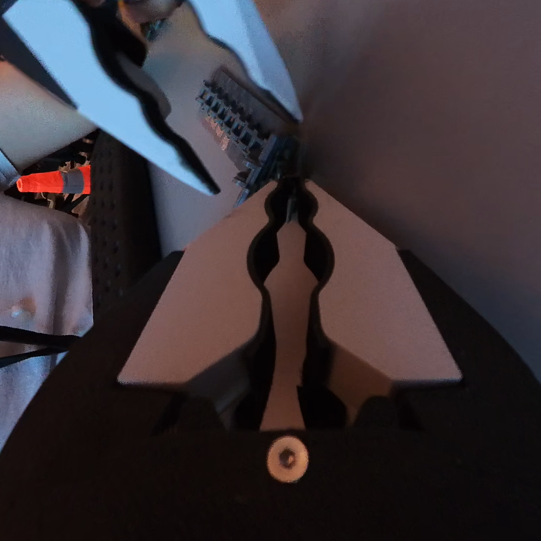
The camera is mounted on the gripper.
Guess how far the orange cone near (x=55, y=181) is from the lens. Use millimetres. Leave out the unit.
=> 1126
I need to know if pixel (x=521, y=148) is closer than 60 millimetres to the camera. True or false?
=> false
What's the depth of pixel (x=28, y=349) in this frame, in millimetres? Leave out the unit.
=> 341
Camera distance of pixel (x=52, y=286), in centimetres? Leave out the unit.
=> 36.7
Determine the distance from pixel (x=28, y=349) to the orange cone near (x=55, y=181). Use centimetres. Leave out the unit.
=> 97.8
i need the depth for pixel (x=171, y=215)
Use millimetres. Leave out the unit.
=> 267
